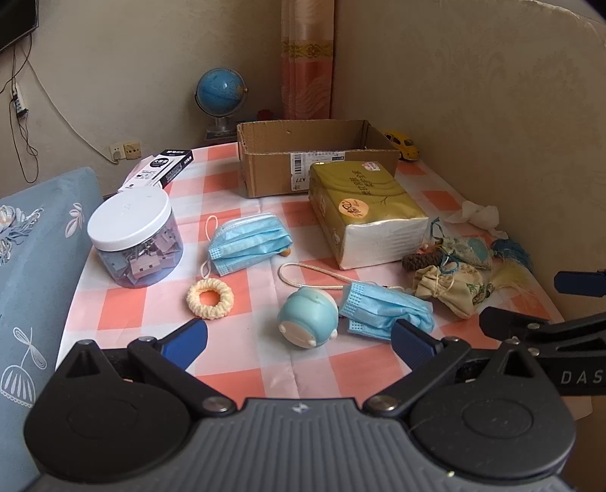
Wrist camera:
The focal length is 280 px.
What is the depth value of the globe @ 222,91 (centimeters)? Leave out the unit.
94.7
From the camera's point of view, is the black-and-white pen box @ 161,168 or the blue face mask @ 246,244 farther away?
black-and-white pen box
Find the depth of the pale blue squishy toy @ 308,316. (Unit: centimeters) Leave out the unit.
20.1
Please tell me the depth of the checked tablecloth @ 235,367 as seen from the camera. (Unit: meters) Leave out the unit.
0.211
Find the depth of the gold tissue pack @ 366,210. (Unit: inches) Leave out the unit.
10.5
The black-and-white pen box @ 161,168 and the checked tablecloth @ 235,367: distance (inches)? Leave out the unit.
14.5
